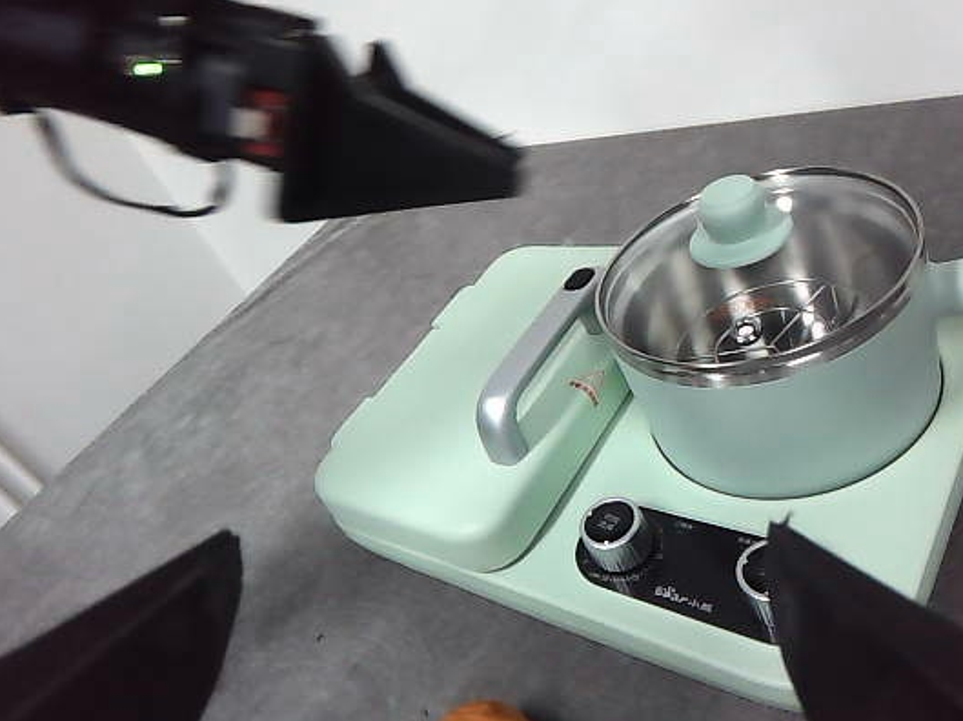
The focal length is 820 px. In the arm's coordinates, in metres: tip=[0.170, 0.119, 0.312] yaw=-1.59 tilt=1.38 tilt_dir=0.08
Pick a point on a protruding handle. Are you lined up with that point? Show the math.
Protruding handle: pixel (497, 423)
Going straight down, the gripper lands: below the picture
Error right in the picture ≈ -0.083 m
Error up in the picture ≈ 0.266 m
Picture right, in the arm's axes = (cos(yaw), sin(yaw)) = (cos(-1.59), sin(-1.59)) = (-0.019, -1.000)
Picture up, in the arm's axes = (-sin(yaw), cos(yaw)) = (1.000, -0.019)
Move = error right × picture right + error up × picture up = -0.083 × (-0.019, -1.000) + 0.266 × (1.000, -0.019) = (0.268, 0.078) m
New position = tip + move = (0.170, 0.119) + (0.268, 0.078) = (0.438, 0.197) m
Length of the move = √(0.268² + 0.078²) = 0.279 m
Lined up (within 0.02 m)? 0.279 ≥ 0.02, so no
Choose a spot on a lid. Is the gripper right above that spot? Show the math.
Lid: pixel (781, 268)
Going straight down, the gripper lands: below the picture
Error right in the picture ≈ 0.082 m
Error up in the picture ≈ 0.277 m
Picture right, in the arm's axes = (cos(yaw), sin(yaw)) = (cos(-1.59), sin(-1.59)) = (-0.019, -1.000)
Picture up, in the arm's axes = (-sin(yaw), cos(yaw)) = (1.000, -0.019)
Move = error right × picture right + error up × picture up = 0.082 × (-0.019, -1.000) + 0.277 × (1.000, -0.019) = (0.275, -0.087) m
New position = tip + move = (0.170, 0.119) + (0.275, -0.087) = (0.445, 0.032) m
Length of the move = √(0.275² + (-0.087)²) = 0.288 m
Lined up (within 0.02 m)? 0.288 ≥ 0.02, so no
